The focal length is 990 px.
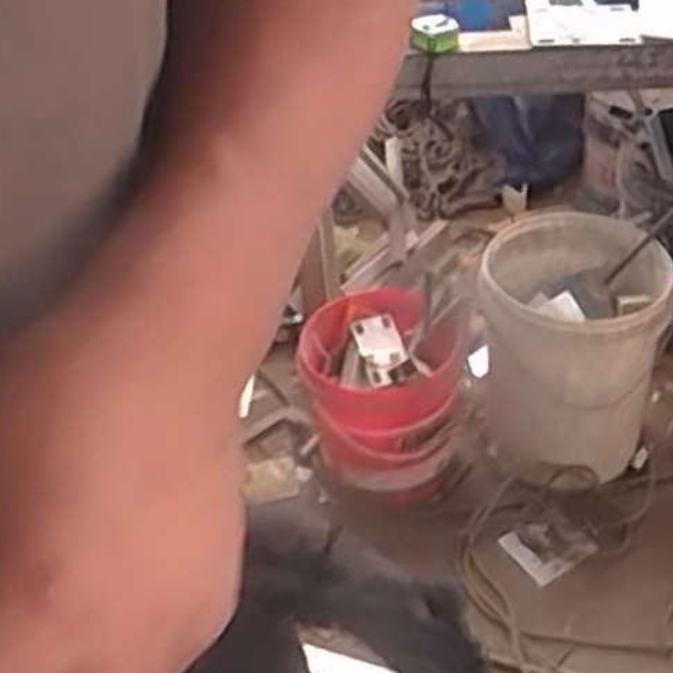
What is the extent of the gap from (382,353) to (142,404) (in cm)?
142.5

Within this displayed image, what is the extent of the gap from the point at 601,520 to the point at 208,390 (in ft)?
5.120

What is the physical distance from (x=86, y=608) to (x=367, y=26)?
216 millimetres

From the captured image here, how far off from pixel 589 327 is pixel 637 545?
1.467ft

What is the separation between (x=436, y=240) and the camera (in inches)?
96.77

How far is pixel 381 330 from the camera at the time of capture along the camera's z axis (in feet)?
5.666

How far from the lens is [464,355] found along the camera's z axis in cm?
179.2

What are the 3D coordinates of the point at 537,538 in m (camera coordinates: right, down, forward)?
(0.339, 0.337, 1.655)

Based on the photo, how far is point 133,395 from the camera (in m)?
0.255

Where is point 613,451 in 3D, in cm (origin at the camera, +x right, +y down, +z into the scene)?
(51.1, 21.2, 179.3)

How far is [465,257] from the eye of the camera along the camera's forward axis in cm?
243.4

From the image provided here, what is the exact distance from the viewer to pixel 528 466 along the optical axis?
1.767 m

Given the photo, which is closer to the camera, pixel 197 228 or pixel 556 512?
pixel 197 228

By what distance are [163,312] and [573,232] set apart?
5.298 feet

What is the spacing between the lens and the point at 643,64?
4.316 feet

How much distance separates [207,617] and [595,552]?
1527mm

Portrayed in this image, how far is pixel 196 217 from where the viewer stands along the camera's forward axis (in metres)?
0.280

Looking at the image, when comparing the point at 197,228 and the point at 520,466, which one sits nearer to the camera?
the point at 197,228

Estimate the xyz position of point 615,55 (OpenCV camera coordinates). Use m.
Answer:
(0.386, -0.389, 1.310)

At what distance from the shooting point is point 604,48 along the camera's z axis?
4.217 ft
